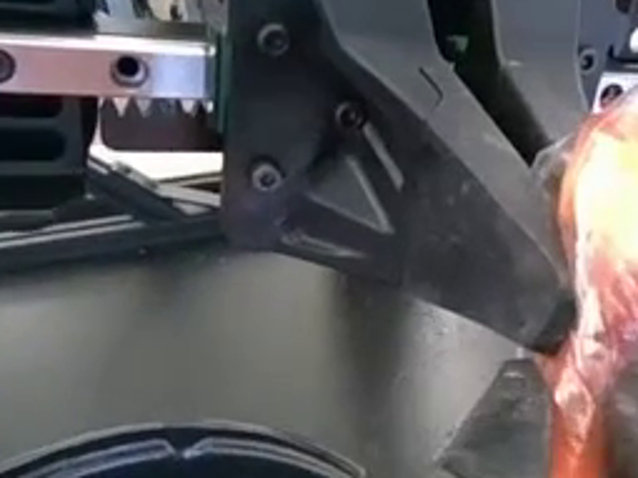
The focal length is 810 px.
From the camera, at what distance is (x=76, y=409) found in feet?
1.593

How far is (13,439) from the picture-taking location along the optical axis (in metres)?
0.474

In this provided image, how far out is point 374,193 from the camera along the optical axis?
0.475ft

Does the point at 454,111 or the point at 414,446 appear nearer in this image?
the point at 454,111

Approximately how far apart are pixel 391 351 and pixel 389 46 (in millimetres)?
367

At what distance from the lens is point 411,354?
1.575 ft

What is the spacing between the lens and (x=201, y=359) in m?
0.507

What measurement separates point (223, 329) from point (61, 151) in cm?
37.5

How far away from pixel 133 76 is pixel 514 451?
105mm

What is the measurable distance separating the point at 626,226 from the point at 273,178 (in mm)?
69

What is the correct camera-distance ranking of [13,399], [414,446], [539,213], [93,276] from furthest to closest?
[93,276], [13,399], [414,446], [539,213]

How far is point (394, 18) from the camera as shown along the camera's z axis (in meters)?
0.134

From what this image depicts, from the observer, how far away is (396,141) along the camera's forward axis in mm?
134

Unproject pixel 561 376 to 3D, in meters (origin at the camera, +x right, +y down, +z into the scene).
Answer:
(0.031, 0.018, 0.100)

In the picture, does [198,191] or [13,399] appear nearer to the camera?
[13,399]

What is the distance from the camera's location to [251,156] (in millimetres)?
148

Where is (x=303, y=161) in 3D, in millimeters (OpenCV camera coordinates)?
(-2, -14, 147)

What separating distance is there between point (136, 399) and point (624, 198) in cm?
42.1

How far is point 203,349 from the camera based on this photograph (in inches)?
20.22

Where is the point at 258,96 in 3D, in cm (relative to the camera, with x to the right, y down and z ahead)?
(-0.9, -2.4, 14.3)

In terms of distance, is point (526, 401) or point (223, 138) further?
point (223, 138)

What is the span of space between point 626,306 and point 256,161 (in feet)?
0.243

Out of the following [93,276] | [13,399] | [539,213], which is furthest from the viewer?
[93,276]
